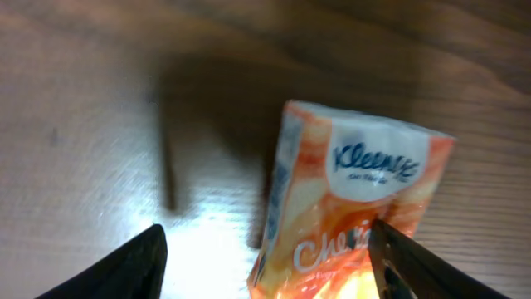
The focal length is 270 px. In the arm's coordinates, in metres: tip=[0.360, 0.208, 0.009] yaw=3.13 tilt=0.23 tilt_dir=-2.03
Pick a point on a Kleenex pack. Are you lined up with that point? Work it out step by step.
Kleenex pack: pixel (364, 191)
Spot straight below the gripper: (262, 247)
Offset right in the image ≈ 0.034 m
Offset up in the image ≈ 0.022 m
Image right, in the arm's axes = (cos(yaw), sin(yaw)) = (cos(3.13), sin(3.13)) = (-1.000, 0.012)
Image up, in the arm's axes = (-sin(yaw), cos(yaw)) = (-0.012, -1.000)
Move = offset right × image right + offset up × image up = 0.034 × (-1.000, 0.012) + 0.022 × (-0.012, -1.000) = (-0.034, -0.022) m
New position = tip + move = (0.360, 0.208) + (-0.034, -0.022) = (0.326, 0.186) m
Distance to move = √((-0.034)² + (-0.022)²) = 0.040 m
Lined up (within 0.02 m)? 0.040 ≥ 0.02, so no
